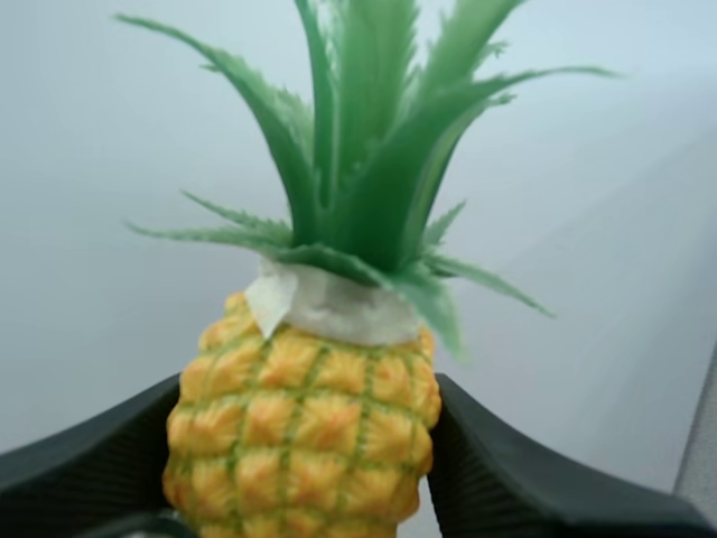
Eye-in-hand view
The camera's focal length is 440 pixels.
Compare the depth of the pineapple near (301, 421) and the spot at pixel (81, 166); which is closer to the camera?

pineapple near (301, 421)

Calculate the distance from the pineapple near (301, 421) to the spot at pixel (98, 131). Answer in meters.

0.32

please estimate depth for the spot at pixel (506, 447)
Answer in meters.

0.08

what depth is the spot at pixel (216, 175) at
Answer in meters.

0.33

